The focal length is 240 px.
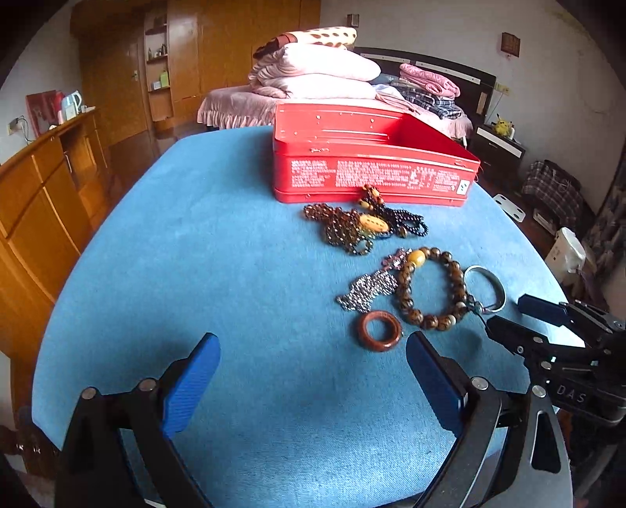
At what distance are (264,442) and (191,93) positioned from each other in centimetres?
350.0

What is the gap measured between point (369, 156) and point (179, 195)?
0.219m

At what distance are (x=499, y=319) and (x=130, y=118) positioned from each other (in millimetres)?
4016

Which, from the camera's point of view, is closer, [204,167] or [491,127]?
[204,167]

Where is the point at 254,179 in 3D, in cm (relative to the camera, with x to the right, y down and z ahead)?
(-7.1, -10.6, 27.2)

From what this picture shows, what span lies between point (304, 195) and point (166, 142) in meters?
2.712

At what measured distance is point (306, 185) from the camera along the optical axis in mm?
224

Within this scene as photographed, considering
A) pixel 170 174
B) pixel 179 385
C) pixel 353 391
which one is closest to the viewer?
pixel 179 385

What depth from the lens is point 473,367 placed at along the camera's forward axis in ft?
0.414

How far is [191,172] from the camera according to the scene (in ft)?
0.950

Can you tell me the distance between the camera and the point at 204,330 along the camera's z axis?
0.140 meters

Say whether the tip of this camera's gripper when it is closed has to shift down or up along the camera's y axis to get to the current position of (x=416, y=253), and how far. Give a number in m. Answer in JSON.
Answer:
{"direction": "up", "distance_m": 0.045}

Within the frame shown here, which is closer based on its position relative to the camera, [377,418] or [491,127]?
[377,418]

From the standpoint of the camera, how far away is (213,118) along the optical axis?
1.551 meters

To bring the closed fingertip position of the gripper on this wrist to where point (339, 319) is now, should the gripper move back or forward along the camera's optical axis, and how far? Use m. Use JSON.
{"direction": "forward", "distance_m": 0.021}

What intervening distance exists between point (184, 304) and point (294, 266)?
3.41 inches

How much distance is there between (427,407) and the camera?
111 mm

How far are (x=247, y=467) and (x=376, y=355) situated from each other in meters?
0.099

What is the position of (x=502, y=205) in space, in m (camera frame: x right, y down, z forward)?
(1.389, -0.446, 1.310)

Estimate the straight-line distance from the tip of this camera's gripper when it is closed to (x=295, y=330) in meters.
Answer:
0.019

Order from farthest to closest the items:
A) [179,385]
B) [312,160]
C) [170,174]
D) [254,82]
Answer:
[254,82] > [170,174] > [312,160] > [179,385]

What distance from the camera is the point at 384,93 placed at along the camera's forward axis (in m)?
1.199

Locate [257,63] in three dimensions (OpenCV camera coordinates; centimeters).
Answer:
(-32.0, -116.8, 98.3)

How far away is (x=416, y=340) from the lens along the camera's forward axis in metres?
0.097

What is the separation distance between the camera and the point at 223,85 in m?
2.370

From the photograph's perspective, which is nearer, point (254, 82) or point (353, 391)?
point (353, 391)

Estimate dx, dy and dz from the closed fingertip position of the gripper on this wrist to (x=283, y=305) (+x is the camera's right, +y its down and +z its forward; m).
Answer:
(-0.019, -0.009, 0.026)
